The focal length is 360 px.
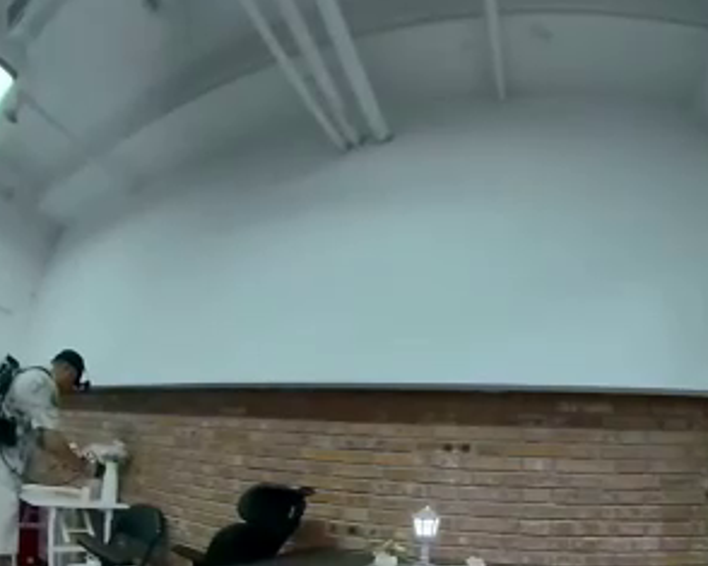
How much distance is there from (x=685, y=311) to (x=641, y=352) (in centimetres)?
25.6

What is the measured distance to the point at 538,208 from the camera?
1451mm

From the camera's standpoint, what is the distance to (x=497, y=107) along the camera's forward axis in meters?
1.897

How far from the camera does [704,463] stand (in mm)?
753

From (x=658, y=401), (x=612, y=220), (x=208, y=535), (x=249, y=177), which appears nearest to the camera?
(x=658, y=401)

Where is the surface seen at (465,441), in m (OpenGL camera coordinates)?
(0.385, -0.576, -1.220)

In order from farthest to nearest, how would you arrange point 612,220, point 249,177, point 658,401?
point 249,177
point 612,220
point 658,401

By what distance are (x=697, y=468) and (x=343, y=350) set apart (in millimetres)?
1453

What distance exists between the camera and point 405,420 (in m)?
1.374

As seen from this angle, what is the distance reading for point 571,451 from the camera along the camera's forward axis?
101.7 centimetres

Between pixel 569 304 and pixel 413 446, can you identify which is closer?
pixel 569 304

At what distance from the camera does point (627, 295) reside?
1097 mm

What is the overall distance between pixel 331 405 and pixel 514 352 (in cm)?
81.1

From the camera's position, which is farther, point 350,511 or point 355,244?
point 355,244

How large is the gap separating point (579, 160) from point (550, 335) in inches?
35.76

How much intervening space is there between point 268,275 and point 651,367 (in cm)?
170.9

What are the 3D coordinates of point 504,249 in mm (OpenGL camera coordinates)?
(573, 158, -1413)

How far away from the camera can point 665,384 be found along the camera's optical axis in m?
0.876

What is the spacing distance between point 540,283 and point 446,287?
0.365 meters

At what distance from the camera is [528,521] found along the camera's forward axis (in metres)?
0.967

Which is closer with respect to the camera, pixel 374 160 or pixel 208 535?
pixel 208 535

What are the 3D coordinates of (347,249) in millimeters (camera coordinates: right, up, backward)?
(-27, 148, -1760)

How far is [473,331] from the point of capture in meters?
1.292
